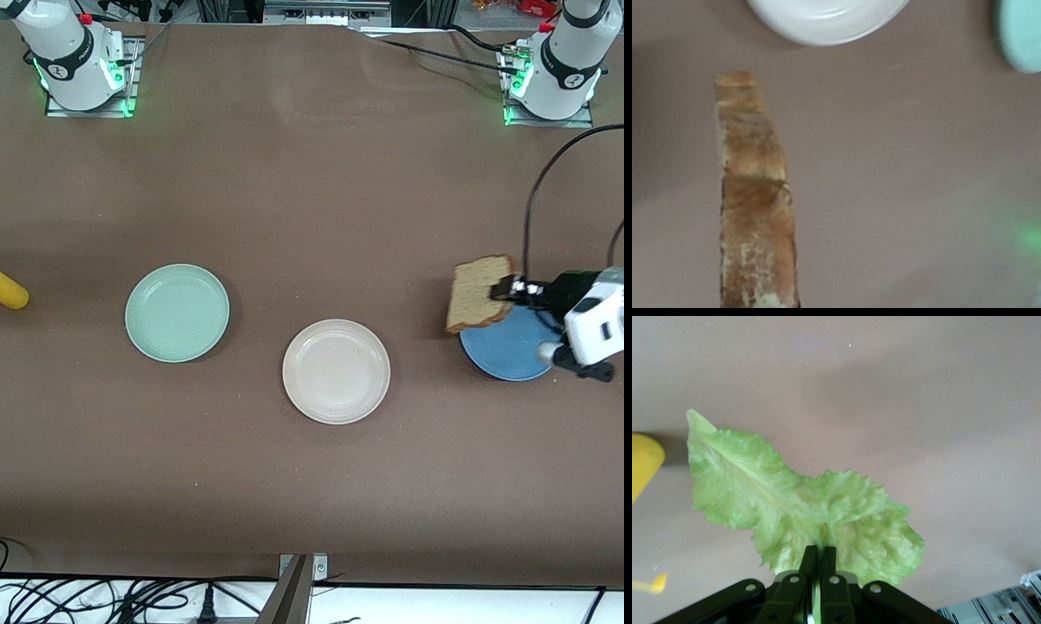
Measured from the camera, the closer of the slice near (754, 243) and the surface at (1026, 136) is the slice near (754, 243).
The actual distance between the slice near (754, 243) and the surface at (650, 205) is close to 34 cm.
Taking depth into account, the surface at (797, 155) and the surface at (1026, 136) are 39 cm apart.
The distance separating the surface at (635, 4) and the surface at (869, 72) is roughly 24 cm.
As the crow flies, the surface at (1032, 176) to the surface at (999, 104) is 18 cm.
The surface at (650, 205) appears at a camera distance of 43 cm.
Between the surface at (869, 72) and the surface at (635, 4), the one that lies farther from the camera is the surface at (869, 72).
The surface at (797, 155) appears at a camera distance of 51 cm.
